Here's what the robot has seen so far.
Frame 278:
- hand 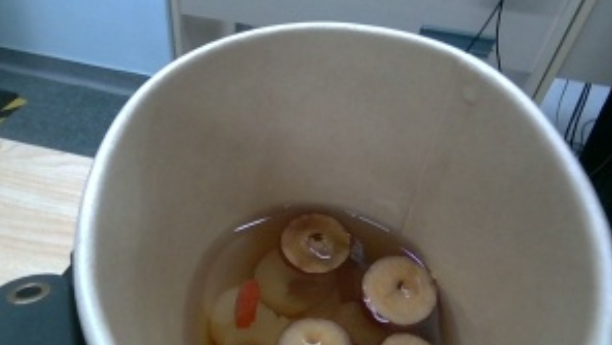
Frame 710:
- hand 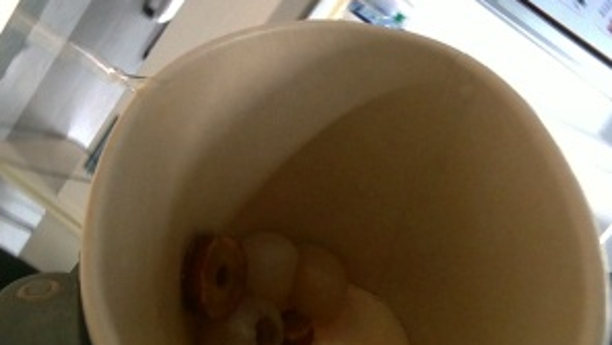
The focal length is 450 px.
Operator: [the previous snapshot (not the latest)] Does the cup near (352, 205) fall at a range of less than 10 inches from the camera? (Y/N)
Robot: Y
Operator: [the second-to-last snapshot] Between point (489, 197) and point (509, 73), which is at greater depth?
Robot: point (509, 73)
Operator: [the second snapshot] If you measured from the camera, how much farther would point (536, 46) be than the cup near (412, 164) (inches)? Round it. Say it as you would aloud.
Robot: fifty inches
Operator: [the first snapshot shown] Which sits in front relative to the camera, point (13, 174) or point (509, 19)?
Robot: point (13, 174)
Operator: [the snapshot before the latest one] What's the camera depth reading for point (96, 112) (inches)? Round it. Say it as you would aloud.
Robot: sixty-one inches
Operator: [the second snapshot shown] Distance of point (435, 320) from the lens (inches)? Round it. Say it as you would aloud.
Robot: five inches
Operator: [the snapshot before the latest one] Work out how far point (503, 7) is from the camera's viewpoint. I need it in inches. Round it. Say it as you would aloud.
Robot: fifty inches
